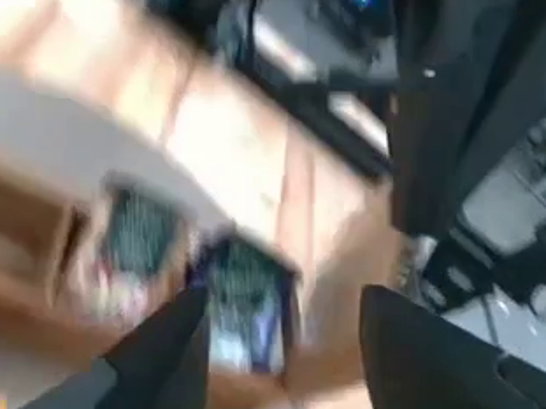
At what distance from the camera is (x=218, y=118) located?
1.922ft

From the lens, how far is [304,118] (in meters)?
0.70

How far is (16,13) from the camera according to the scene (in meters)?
0.46

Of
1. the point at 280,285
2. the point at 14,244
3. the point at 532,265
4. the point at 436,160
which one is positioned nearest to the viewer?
the point at 436,160

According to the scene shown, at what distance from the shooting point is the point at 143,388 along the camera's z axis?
6.5cm

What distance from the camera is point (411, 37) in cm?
13.3

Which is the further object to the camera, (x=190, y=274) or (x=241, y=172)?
(x=241, y=172)

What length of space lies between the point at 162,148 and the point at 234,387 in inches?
9.19

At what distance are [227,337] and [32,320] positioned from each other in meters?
0.12

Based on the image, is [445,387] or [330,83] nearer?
[445,387]

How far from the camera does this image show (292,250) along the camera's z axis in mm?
538

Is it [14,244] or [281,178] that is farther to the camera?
[281,178]

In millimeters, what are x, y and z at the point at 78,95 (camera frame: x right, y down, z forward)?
(-158, -88, 452)

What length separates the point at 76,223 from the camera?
0.31 m

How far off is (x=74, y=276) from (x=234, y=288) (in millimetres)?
94

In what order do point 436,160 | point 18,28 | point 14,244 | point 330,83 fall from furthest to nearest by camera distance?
point 330,83, point 18,28, point 14,244, point 436,160

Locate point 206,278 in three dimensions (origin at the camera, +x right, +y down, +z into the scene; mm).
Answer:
(-40, 44, 334)

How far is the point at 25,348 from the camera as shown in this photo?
28.6 cm

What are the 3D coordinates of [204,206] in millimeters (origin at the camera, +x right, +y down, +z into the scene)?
(-59, 2, 481)

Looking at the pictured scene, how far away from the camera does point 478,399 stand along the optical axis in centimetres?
6.6

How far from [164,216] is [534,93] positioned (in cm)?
23.7

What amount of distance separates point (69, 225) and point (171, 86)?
0.28 meters

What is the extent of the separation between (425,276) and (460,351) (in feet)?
2.55
